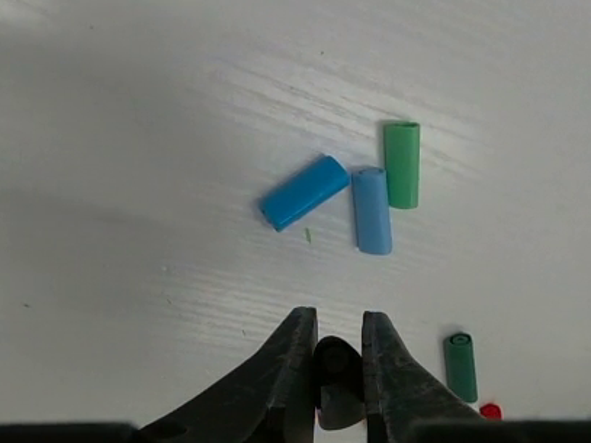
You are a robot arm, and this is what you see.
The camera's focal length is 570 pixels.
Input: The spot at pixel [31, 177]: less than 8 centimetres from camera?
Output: no
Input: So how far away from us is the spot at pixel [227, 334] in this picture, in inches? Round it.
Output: That's 8 inches.
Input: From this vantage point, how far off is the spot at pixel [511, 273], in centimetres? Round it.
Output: It's 24 centimetres away.
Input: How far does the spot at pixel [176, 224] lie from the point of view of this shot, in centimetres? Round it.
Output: Depth: 19 centimetres.
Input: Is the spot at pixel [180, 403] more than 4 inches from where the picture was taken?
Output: yes
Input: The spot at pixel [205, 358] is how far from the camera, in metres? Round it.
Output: 0.20 metres from the camera.
